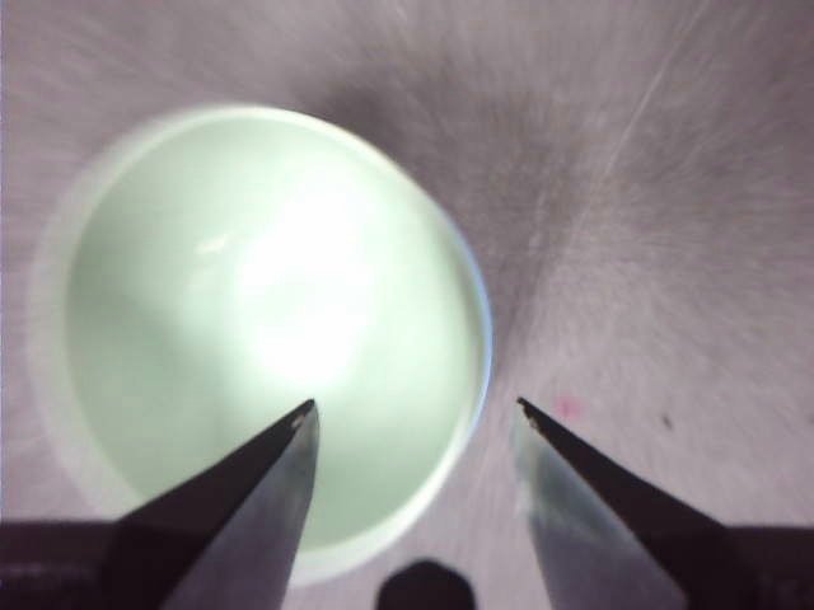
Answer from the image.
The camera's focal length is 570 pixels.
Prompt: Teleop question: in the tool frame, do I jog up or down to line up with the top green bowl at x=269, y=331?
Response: down

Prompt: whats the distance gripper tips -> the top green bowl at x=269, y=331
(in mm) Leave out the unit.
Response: 117

